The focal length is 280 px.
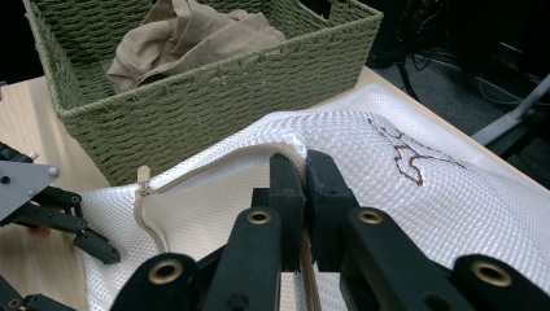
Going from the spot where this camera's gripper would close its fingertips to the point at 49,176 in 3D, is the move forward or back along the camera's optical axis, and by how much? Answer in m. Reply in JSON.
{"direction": "forward", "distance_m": 0.102}

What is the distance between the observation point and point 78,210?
25.2 cm

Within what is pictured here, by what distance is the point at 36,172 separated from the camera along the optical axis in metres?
0.208

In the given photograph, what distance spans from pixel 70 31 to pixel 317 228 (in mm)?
492

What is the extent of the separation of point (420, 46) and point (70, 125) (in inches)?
74.13

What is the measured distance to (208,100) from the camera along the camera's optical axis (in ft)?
0.960

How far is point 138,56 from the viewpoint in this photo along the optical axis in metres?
0.357

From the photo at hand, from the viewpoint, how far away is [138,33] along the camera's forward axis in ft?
1.154

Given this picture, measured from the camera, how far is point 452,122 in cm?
139.1

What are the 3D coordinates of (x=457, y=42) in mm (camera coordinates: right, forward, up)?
(1057, 1617, 655)

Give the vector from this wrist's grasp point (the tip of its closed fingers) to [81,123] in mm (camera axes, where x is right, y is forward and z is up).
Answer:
(-169, 119, 32)

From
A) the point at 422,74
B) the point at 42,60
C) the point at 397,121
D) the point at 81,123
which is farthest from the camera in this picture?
the point at 422,74

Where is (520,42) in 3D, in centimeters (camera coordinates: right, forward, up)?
(146.5, 166.6, 67.3)

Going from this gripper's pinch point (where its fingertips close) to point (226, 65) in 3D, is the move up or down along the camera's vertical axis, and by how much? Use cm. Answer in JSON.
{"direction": "up", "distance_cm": 9.5}

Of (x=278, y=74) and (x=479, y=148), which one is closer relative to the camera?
(x=278, y=74)

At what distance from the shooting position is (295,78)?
1.157 ft

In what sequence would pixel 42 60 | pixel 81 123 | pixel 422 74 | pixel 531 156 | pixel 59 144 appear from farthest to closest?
pixel 422 74 → pixel 531 156 → pixel 59 144 → pixel 42 60 → pixel 81 123

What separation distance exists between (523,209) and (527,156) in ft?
4.314

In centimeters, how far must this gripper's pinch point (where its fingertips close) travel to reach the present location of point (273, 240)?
5.1

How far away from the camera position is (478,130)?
1.364m

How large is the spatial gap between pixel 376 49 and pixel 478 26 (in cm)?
51.9

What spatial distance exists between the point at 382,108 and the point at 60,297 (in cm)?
43.1

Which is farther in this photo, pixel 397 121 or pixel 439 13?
pixel 439 13

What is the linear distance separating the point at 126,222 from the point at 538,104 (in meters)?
1.966

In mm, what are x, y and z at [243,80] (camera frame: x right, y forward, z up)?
(-34, 303, 80)

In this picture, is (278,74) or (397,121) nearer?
(278,74)

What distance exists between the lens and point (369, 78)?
0.476 m
